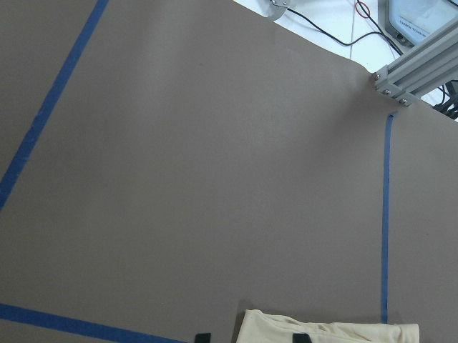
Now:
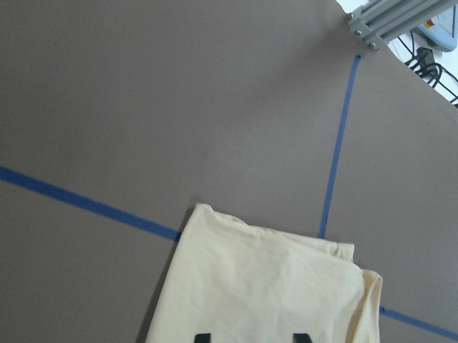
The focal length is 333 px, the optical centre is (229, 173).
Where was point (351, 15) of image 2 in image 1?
[376, 75]
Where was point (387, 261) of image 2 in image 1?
out of view
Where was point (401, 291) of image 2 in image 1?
out of view
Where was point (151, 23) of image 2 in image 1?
[182, 128]
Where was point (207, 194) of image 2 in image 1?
[255, 294]
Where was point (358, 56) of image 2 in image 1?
[391, 115]
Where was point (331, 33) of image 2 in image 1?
[359, 97]
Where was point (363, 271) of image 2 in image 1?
out of view
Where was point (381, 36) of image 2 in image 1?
[411, 92]
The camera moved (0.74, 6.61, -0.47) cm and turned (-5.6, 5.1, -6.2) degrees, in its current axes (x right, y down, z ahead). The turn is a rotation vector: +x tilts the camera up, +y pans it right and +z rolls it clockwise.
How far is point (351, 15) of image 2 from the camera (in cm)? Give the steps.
In image 1: (376, 75)
Lens distortion: small
Corrected for the turn = (376, 75) rotated by (5.6, -5.1, 6.2) degrees = (357, 58)
Disparity in y = 58 − 15 = 43 px
Pixels from centre = 58 − 173 = -115 px
Depth = (focal length × move down − pixels from centre × move ahead) / disparity = (333 × 6.61 − (-115) × (-0.47)) / 43 = (2201.13 − 54.05) / 43 = 2147.08 / 43 = 49.9 cm
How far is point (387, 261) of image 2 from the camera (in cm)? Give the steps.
In image 1: out of view, so can't triangulate
Depth by eye ≈ 45.0 cm
